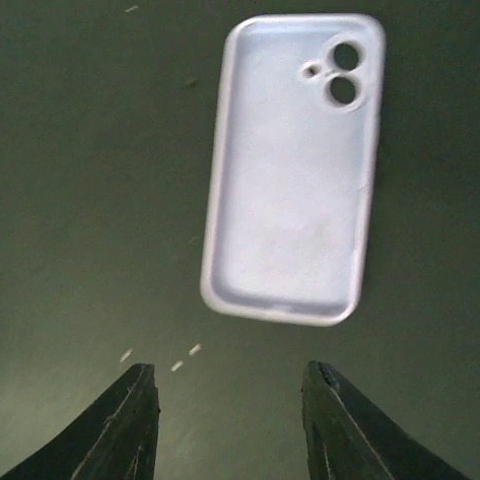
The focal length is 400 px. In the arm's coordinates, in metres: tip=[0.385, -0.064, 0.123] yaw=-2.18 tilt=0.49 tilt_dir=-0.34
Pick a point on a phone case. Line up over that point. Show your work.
Phone case: at (296, 137)
Where the gripper would land: (260, 314)
Offset right in the picture: about 0.019 m
Offset up in the picture: about 0.090 m
Picture right, in the arm's axes = (cos(yaw), sin(yaw)) = (cos(-2.18), sin(-2.18)) = (-0.572, -0.820)
Picture up, in the arm's axes = (-sin(yaw), cos(yaw)) = (0.820, -0.572)
Move = offset right * picture right + offset up * picture up = 0.019 * (-0.572, -0.820) + 0.090 * (0.820, -0.572) = (0.063, -0.067) m
Goal = tip + move = (0.385, -0.064) + (0.063, -0.067) = (0.448, -0.131) m
Distance to move = sqrt(0.063^2 + (-0.067)^2) = 0.092 m
Lined up to begin with (within 0.02 m)? 0.092 >= 0.02, so no
